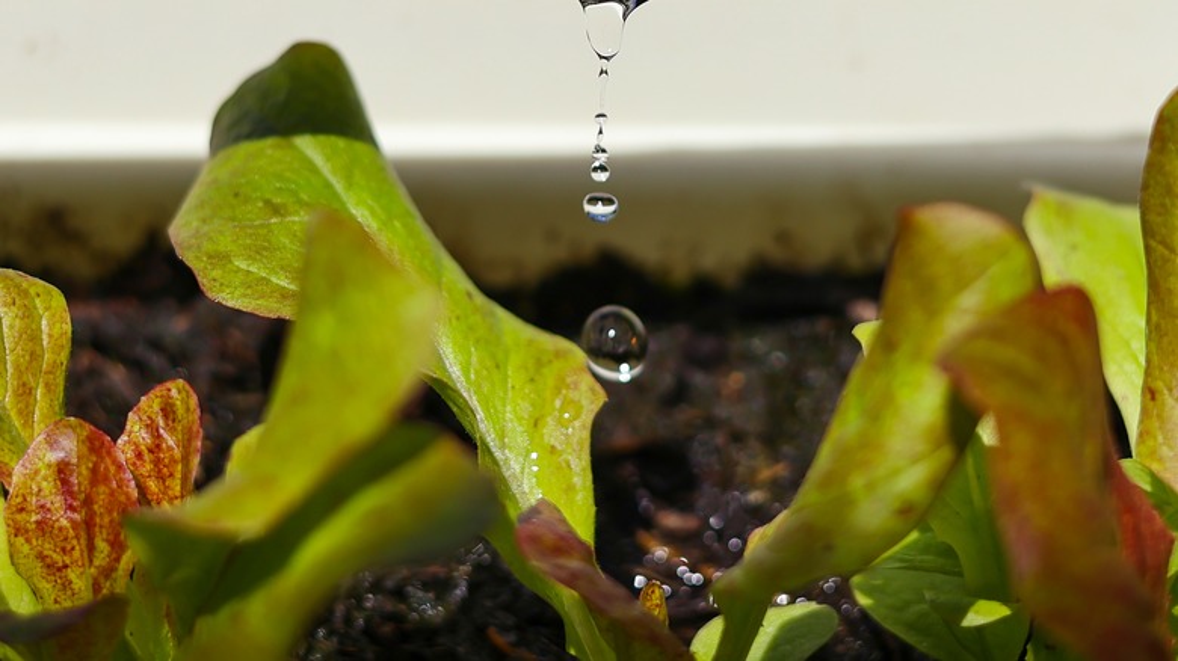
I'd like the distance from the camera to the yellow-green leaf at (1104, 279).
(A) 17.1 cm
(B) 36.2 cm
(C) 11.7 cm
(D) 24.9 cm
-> A
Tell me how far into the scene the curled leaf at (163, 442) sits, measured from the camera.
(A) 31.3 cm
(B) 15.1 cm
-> B
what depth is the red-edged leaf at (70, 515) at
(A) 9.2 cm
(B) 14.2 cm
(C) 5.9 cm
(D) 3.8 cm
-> B
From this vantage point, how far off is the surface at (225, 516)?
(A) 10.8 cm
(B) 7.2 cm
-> A
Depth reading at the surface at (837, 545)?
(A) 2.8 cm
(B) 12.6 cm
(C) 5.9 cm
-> B
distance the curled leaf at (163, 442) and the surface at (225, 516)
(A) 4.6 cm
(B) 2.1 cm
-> A
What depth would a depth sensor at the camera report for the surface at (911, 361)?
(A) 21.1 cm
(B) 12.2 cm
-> B
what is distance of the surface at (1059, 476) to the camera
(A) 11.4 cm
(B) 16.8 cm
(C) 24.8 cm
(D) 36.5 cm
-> A
